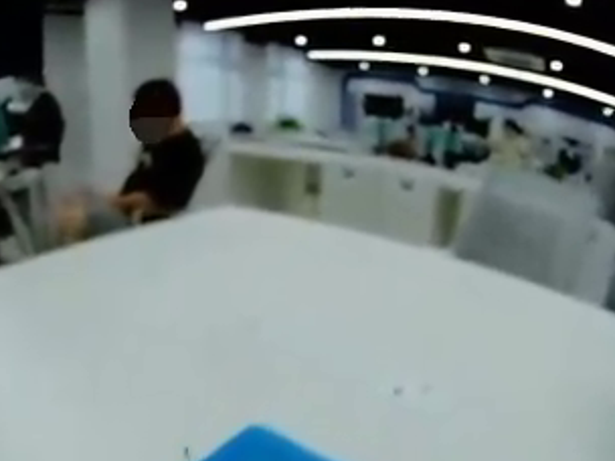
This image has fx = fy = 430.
Q: The surface at (x=106, y=152) vs the surface at (x=154, y=433), which is nearer the lens?
A: the surface at (x=154, y=433)
Q: Where along the depth axis is the surface at (x=77, y=314), counting from the camera?
A: around 0.51 meters
Q: Quick sanity check: the surface at (x=328, y=91) more than 3.6 meters out from the camera? Answer yes or no.
A: yes
Q: Which is at less depth: the surface at (x=458, y=320) or the surface at (x=231, y=47)?
A: the surface at (x=458, y=320)
Q: From where this photo was taken, how far away is the surface at (x=71, y=168)?
A: around 3.84 meters
Q: How far are the surface at (x=458, y=320) and the surface at (x=328, y=91) from each other?
A: around 5.59 meters
Q: Distance, the surface at (x=154, y=433) to the surface at (x=231, y=47)?
A: around 5.53 meters
